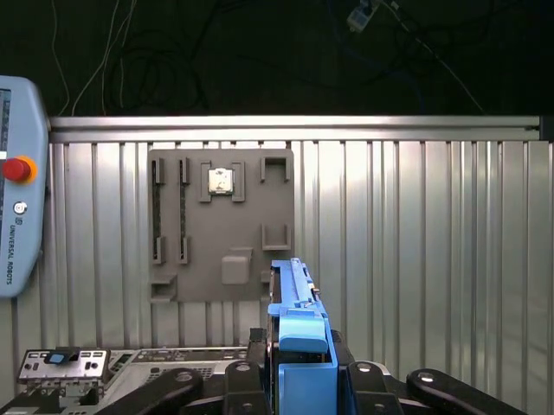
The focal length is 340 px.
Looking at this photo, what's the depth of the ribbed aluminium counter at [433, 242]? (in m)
Roughly 0.510 meters from the viewpoint.
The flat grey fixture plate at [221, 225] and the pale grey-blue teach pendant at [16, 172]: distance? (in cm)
About 26.7 centimeters.
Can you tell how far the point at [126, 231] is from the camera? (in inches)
It's 19.4 inches away.
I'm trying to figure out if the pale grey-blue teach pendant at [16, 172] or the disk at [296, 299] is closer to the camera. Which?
The disk sits closer.
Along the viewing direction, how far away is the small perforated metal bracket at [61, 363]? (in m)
Estimated at 0.362 meters.
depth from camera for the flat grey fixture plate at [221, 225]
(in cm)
Close to 48.6 centimeters.
